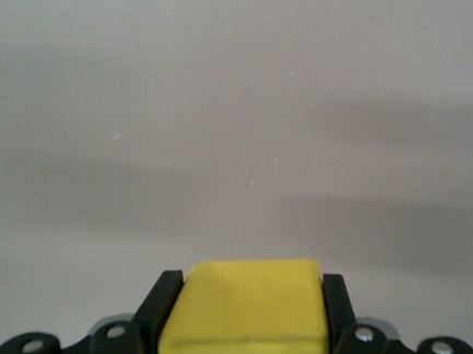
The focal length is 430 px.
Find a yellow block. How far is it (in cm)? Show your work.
Pixel: (244, 340)
Edge pixels: (163, 331), (327, 331)
Size in the image = 327 - 163 = 164 px
Physical size ~ 4.7 cm
Distance from the camera = focal length * physical size / size in the image = 430 * 4.7 / 164 = 12.3 cm
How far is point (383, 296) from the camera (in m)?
0.360
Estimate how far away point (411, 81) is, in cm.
31.0
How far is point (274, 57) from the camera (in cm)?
30.8
